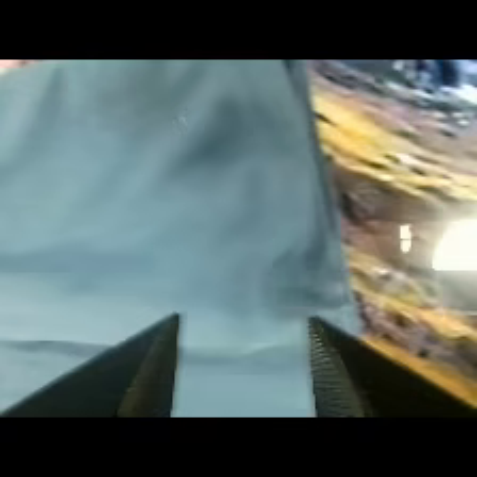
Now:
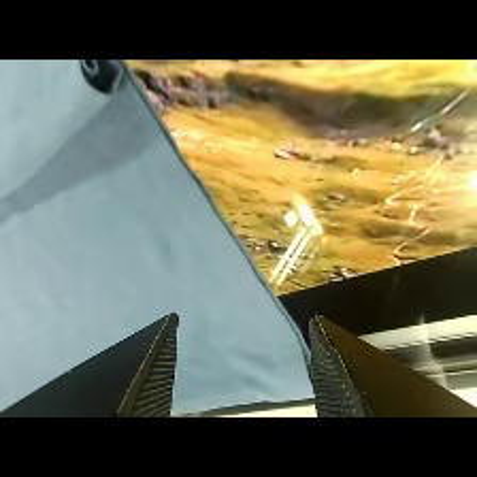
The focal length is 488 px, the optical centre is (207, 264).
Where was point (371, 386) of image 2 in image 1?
on the gripper
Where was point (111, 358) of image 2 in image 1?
on the gripper
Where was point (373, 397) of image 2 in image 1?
on the gripper
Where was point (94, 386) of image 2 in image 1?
on the gripper
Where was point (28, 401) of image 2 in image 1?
on the gripper
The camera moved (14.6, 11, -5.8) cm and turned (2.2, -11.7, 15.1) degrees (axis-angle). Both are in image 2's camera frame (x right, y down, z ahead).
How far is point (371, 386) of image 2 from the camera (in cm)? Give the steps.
Same point in image 1: it moves with the camera, so can't triangulate
Depth by eye: about 12.7 cm
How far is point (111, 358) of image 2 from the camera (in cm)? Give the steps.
Same point in image 1: it moves with the camera, so can't triangulate
Depth by eye: about 13.3 cm
